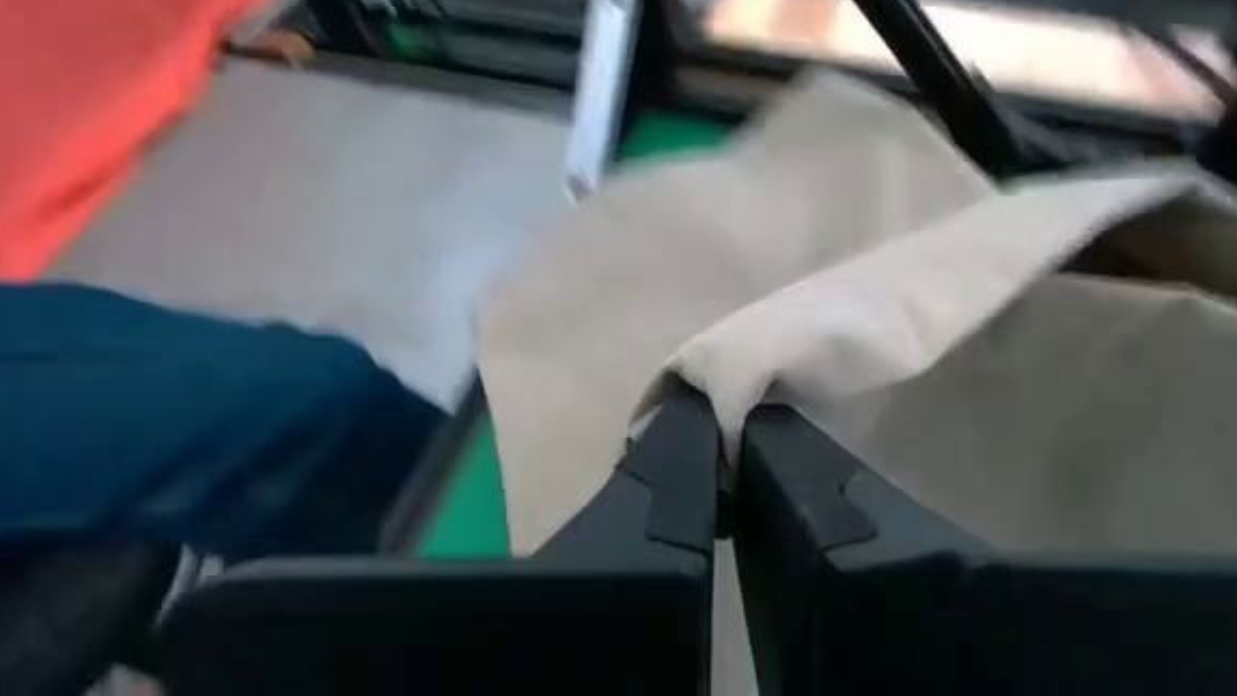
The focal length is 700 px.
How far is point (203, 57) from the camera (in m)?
2.060
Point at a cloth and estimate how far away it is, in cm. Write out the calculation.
Pixel: (173, 427)
Opposite edges: (190, 544), (199, 318)
Span in the image = √((199 - 190)² + (544 - 318)²) = 226 px
True span ≈ 18.4 cm
Distance from the camera = focal length × true span / span in the image = 700 × 18.4 / 226 = 57.0 cm
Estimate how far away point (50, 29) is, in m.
1.684
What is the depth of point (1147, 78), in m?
0.453
